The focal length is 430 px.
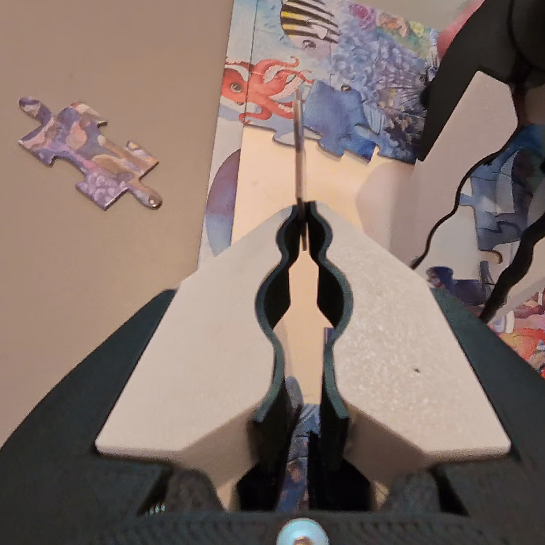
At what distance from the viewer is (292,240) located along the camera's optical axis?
0.121m

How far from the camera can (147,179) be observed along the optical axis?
20.1 cm

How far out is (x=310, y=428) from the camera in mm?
184

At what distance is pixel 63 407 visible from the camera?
0.242 ft

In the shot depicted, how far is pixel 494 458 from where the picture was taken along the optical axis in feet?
0.203

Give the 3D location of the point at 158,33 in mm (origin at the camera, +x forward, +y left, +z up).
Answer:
(226, 59, 127)

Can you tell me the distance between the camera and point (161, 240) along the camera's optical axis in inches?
7.61

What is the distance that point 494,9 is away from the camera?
145 millimetres

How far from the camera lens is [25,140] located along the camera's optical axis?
0.192 meters

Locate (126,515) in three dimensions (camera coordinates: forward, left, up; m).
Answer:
(0.059, 0.019, -0.031)

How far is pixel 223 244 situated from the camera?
20.0 cm

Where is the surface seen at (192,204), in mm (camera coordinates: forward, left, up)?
(202, 36, 33)
